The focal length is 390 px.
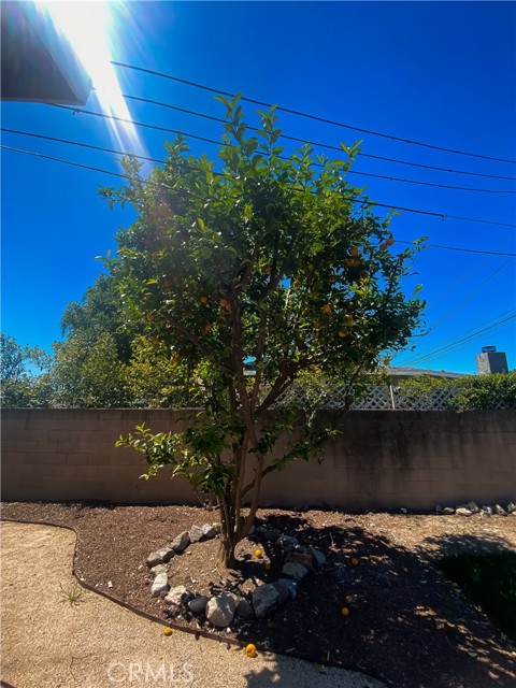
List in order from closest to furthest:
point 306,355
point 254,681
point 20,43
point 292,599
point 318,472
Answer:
point 20,43 → point 254,681 → point 292,599 → point 306,355 → point 318,472

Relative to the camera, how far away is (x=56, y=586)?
11.4 ft

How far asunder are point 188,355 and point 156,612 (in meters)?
2.06

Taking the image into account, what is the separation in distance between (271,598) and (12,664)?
5.86 ft

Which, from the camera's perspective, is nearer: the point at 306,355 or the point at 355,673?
the point at 355,673

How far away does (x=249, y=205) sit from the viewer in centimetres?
257

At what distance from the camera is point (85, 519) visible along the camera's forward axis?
488cm

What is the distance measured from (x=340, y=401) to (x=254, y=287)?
282 centimetres

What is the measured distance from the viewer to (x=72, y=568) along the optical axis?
373cm

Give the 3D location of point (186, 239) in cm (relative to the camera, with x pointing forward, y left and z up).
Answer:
(288, 53, 78)

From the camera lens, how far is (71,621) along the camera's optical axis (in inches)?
117

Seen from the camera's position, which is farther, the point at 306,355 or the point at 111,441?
the point at 111,441

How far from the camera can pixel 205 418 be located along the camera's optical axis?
425cm

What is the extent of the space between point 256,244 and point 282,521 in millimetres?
3462

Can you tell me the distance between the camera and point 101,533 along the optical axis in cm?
439

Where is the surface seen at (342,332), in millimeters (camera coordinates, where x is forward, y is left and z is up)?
(3246, -711, 95)

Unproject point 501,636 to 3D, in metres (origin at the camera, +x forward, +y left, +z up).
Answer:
(2.78, -1.76, -2.11)

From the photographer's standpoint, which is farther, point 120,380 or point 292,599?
point 120,380

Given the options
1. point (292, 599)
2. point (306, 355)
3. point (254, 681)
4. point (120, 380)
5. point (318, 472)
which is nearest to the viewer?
point (254, 681)

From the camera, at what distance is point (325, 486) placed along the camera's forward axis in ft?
17.5

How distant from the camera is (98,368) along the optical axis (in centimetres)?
643

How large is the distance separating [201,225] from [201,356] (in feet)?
4.37

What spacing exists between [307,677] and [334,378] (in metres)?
3.10
